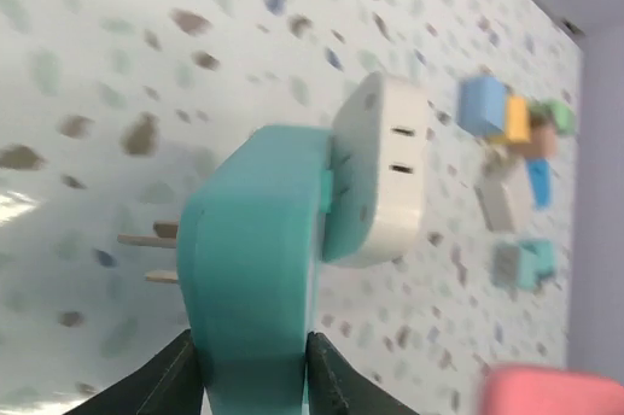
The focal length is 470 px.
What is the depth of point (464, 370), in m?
0.454
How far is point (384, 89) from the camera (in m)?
0.150
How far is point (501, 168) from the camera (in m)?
0.462
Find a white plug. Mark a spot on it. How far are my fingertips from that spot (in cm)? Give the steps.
Where the fingertips would meet: pixel (254, 342), depth ~ 14.8 cm
White plug: pixel (379, 170), depth ~ 14.1 cm
Forward = object depth - fingertip depth = 14.1 - 14.8 = -0.7 cm
Right of the fingertips ~ 3.8 cm
Down from the fingertips ~ -5.2 cm
Straight-line distance = sqrt(forward**2 + right**2 + down**2) = sqrt((-0.7)**2 + 3.8**2 + (-5.2)**2) = 6.5 cm
